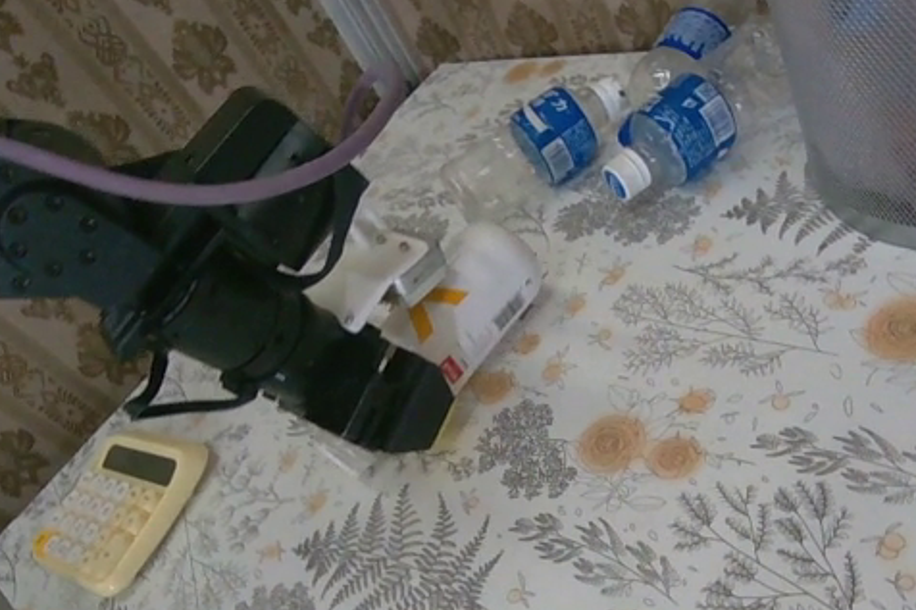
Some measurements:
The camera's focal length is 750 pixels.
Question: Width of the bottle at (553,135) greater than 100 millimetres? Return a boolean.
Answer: false

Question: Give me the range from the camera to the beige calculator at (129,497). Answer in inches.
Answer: 22.5 inches

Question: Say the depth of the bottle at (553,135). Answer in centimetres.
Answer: 58.0 centimetres

